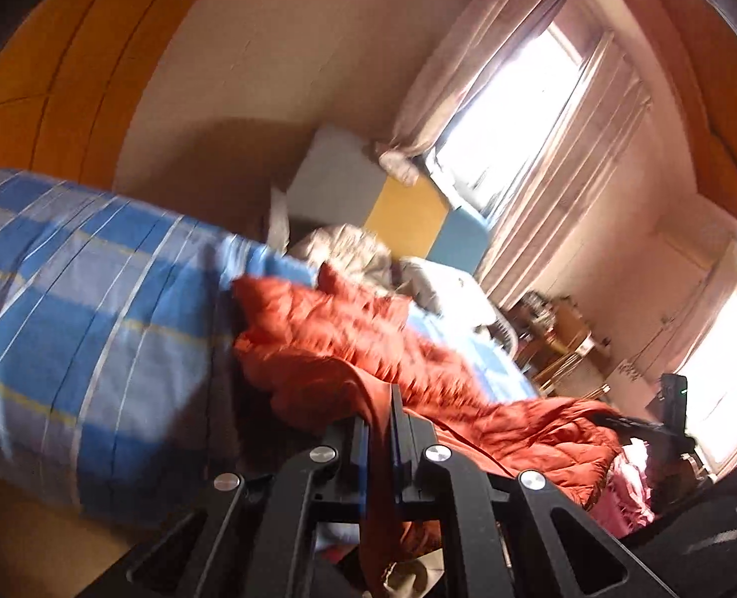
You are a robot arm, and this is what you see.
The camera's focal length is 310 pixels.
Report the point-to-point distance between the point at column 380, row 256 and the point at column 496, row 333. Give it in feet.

Approx. 2.4 ft.

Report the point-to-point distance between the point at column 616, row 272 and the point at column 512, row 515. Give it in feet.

Approx. 10.9 ft.

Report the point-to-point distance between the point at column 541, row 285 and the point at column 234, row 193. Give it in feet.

Approx. 7.6 ft.

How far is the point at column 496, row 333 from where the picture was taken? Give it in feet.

Approx. 4.8 ft.

